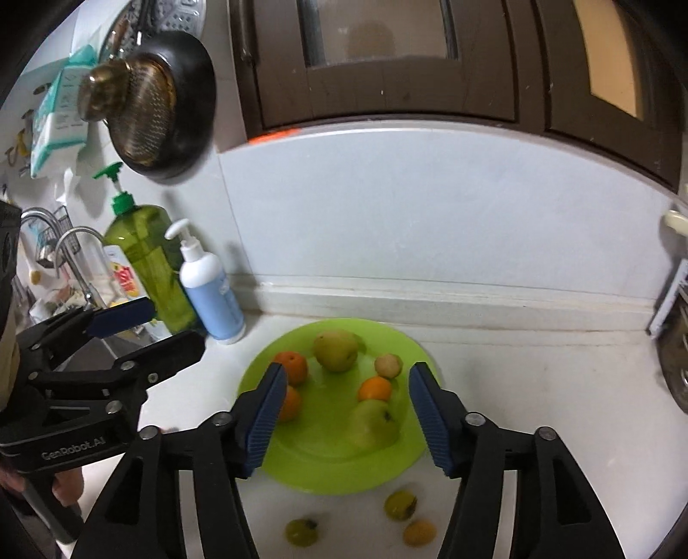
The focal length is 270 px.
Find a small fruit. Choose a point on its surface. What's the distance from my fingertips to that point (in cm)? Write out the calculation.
Where the fingertips would meet: at (349, 369), depth ≈ 12.9 cm
Small fruit: at (388, 364), depth ≈ 27.6 cm
Forward = object depth - fingertip depth = 27.6 - 12.9 = 14.7 cm
Right of the fingertips ≈ 4.3 cm
Down from the fingertips ≈ 3.7 cm
Total distance = √(forward² + right² + down²) = √(14.7² + 4.3² + 3.7²) = 15.8 cm
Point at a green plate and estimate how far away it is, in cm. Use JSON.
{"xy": [301, 465], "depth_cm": 21.0}
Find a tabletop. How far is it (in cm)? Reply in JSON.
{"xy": [538, 387], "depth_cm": 24.7}
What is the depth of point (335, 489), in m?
0.18
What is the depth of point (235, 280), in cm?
40.1
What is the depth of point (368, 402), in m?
0.22
